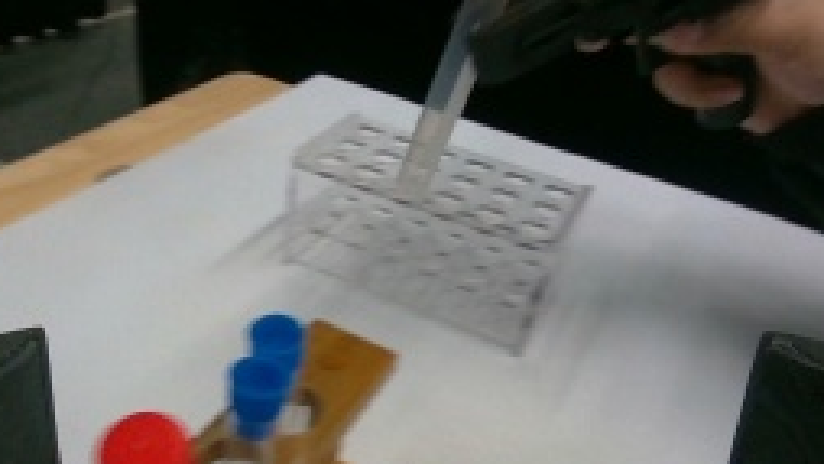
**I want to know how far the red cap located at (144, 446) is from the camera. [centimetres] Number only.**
15.2

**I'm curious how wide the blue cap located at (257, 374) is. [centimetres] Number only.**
1.4

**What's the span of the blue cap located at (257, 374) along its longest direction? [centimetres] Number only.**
2.2

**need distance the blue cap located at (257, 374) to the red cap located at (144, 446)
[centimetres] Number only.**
4.5

